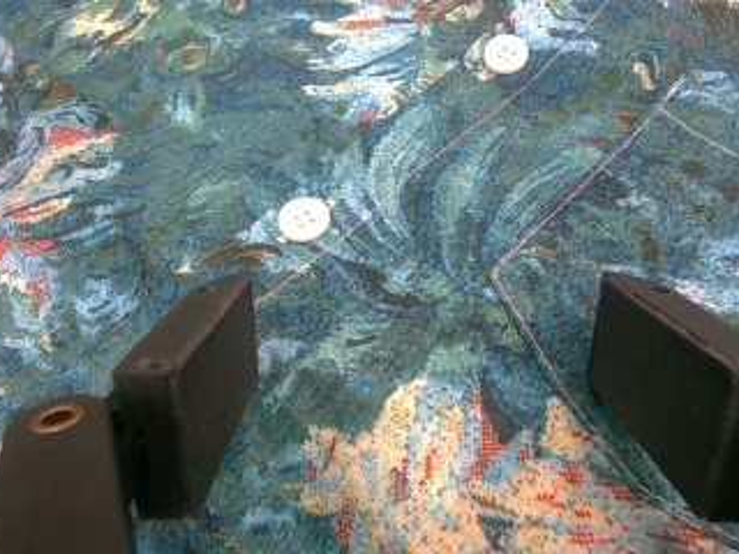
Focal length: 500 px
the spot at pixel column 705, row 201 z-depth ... 11.9 centimeters
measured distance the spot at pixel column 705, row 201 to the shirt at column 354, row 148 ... 8.9 centimeters
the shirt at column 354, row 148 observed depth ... 13.7 centimeters
